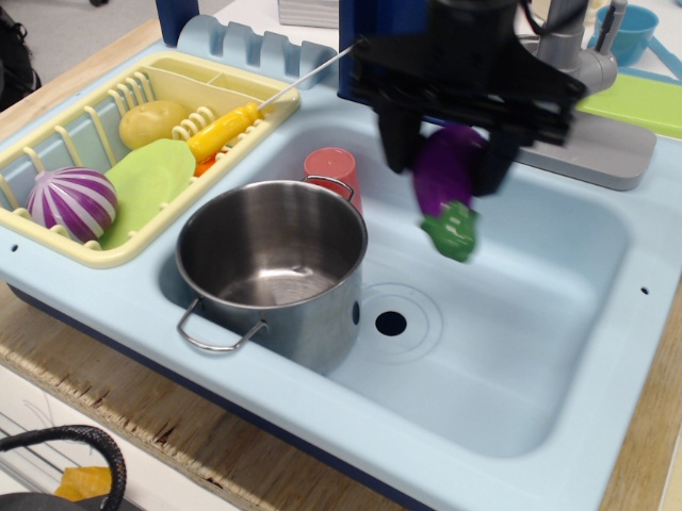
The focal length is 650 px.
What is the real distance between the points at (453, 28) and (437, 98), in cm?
4.6
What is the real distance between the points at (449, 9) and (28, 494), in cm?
25.6
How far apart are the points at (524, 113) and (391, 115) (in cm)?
5.8
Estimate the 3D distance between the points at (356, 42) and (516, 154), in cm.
8.7
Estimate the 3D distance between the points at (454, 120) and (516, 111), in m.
0.03
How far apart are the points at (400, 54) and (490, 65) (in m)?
0.04
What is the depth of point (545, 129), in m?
0.28
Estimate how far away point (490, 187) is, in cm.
31.0
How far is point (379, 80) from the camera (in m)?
0.30
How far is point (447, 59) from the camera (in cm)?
26.2
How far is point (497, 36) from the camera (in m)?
0.25
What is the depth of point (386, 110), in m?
0.29
